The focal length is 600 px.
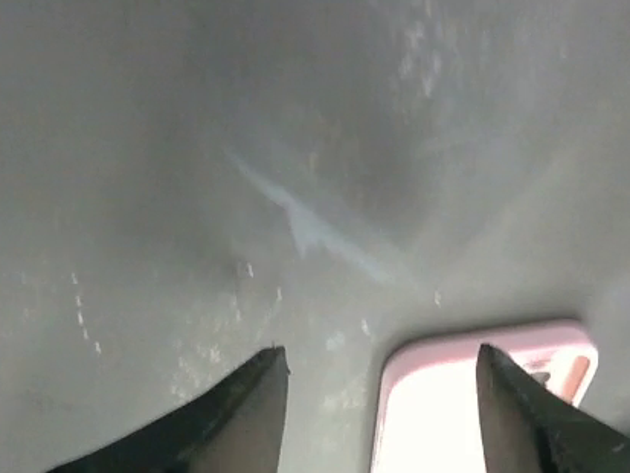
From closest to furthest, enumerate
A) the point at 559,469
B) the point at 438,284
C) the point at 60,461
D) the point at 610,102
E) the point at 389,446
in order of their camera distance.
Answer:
the point at 559,469
the point at 610,102
the point at 438,284
the point at 60,461
the point at 389,446

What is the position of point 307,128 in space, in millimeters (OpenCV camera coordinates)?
(-1, -24, 135)

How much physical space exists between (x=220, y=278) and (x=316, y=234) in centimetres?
2.8

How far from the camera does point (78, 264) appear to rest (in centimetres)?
15.0

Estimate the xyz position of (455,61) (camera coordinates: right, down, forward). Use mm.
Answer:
(31, -38, 130)

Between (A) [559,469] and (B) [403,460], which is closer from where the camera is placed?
(A) [559,469]

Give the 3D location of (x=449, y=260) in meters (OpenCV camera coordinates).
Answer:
(0.039, 0.007, 0.168)

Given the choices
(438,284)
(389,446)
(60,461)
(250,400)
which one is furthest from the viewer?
(389,446)

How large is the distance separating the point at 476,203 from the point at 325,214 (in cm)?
4.0

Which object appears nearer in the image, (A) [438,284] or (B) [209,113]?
(B) [209,113]

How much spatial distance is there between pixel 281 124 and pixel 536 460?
8.6cm

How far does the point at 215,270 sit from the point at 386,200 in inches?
1.88

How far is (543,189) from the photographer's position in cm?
15.6

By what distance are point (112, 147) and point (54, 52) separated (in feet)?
0.070

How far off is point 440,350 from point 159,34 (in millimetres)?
125

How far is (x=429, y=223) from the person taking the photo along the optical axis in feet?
0.518

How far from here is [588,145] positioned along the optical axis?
149mm

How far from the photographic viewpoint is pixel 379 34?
124 millimetres

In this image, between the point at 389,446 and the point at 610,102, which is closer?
the point at 610,102

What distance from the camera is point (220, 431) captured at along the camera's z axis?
92 millimetres

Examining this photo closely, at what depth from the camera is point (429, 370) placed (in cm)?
18.9

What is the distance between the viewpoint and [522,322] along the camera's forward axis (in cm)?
19.3

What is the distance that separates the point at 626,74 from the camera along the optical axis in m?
0.137
